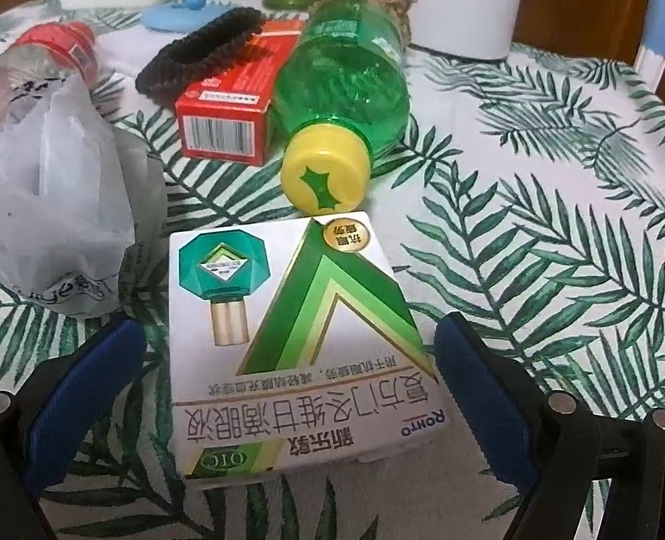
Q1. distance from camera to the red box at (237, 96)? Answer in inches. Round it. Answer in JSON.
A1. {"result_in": 6}

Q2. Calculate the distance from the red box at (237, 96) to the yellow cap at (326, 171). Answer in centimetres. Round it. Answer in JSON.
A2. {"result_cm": 7}

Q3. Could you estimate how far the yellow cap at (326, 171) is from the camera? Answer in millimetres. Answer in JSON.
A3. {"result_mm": 124}

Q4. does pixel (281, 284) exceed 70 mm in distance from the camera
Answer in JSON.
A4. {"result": true}

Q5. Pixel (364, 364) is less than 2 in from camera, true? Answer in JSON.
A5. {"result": false}

